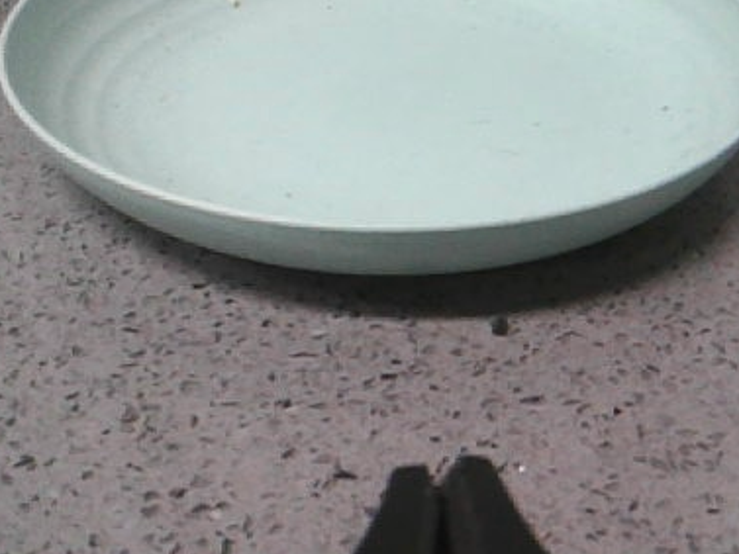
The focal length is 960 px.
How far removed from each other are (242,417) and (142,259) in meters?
0.057

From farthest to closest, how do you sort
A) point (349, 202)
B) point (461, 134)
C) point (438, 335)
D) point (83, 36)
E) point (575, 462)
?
point (83, 36) > point (461, 134) > point (349, 202) > point (438, 335) > point (575, 462)

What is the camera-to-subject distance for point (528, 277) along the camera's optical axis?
0.705 feet

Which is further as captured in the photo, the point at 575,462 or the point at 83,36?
the point at 83,36

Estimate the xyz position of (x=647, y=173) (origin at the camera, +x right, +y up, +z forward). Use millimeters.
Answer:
(71, 27, 241)

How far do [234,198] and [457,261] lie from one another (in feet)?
0.222

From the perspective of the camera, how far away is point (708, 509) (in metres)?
0.163

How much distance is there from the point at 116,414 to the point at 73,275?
0.046 metres

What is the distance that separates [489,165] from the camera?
0.807ft

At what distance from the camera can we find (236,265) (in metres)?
0.220

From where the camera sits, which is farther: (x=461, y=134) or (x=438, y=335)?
(x=461, y=134)

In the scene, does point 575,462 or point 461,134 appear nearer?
point 575,462

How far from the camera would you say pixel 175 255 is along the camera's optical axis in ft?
0.735

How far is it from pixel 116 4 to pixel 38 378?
5.78 inches

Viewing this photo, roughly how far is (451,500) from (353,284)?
115 mm

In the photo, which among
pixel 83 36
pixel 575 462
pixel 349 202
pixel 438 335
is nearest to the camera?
pixel 575 462

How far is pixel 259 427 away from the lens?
182mm

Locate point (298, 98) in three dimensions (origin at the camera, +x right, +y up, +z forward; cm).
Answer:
(-2.0, 5.0, 27.4)

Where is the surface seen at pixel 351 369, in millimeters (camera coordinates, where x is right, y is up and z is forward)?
(-3, -18, 193)

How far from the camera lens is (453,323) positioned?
0.203m

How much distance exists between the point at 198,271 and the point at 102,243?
2.5cm

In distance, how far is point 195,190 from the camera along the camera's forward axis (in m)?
0.239

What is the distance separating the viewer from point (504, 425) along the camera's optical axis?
18.0 centimetres
